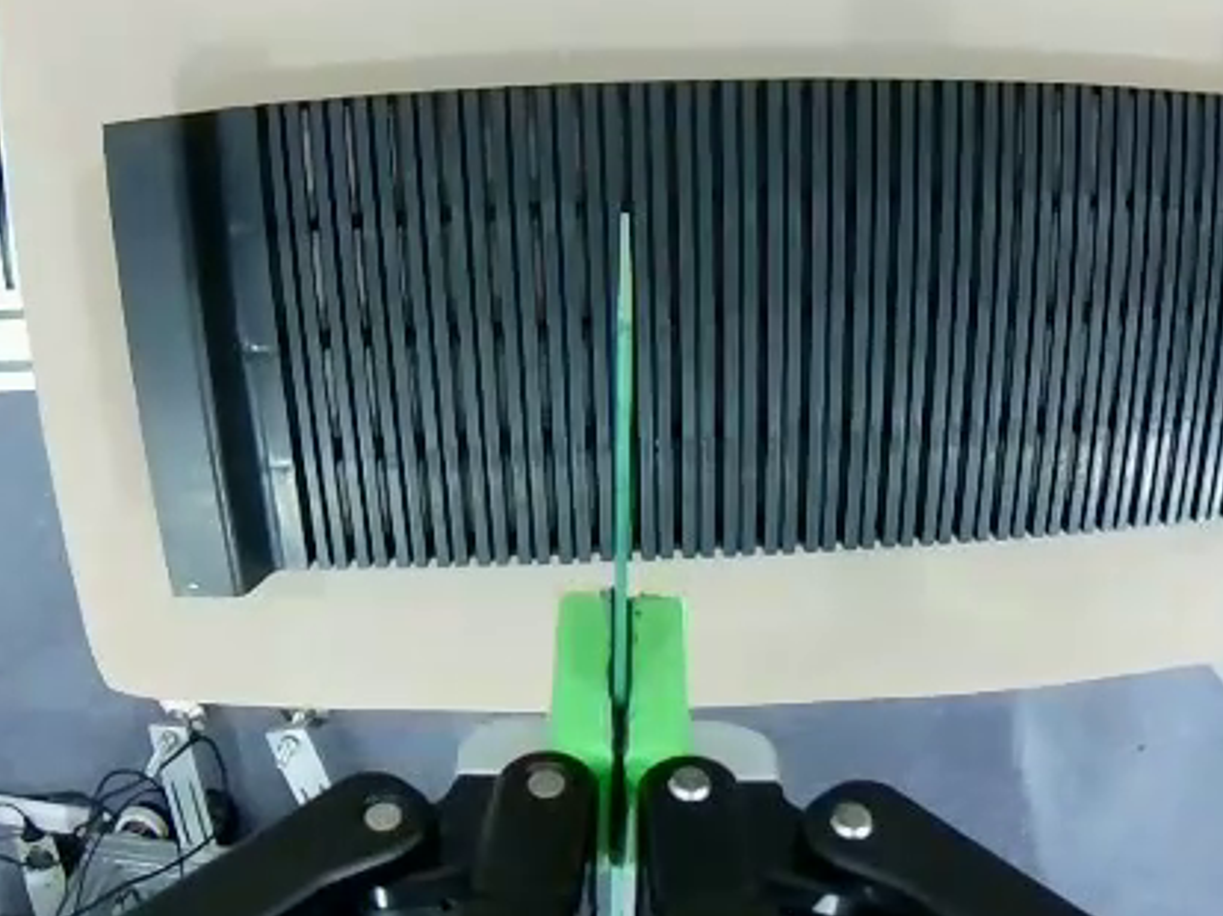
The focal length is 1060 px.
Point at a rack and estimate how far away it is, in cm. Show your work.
Position in the image: (926, 311)
Opposite edges: (738, 82), (766, 554)
Span in pixels = √((766 − 738)² + (554 − 82)²) = 473 px
Real span ≈ 17.7 cm
Depth = focal length × real span / span in pixels = 1060 × 17.7 / 473 = 39.7 cm
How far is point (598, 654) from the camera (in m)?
0.13
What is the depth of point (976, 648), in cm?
43.6
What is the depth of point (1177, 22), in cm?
36.4
